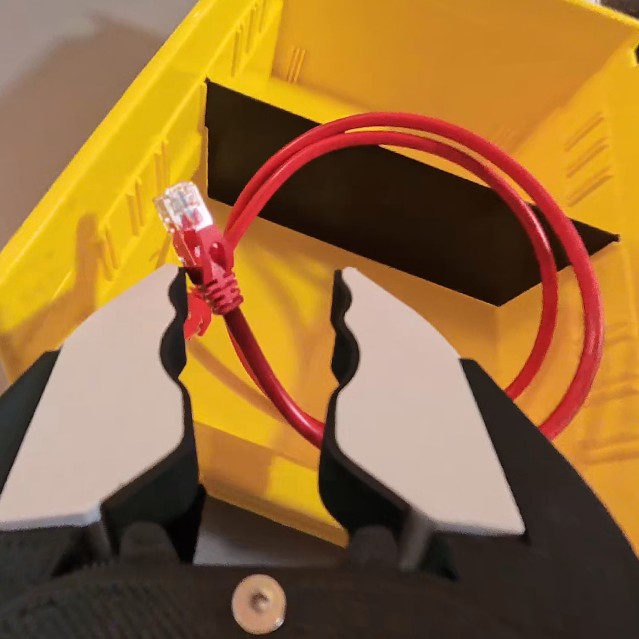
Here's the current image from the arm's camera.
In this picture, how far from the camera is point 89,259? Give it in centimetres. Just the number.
13.9
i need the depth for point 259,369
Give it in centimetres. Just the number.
14.7
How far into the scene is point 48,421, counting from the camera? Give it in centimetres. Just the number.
7.2
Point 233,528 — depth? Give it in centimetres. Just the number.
18.6
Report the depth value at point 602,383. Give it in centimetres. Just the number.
19.4
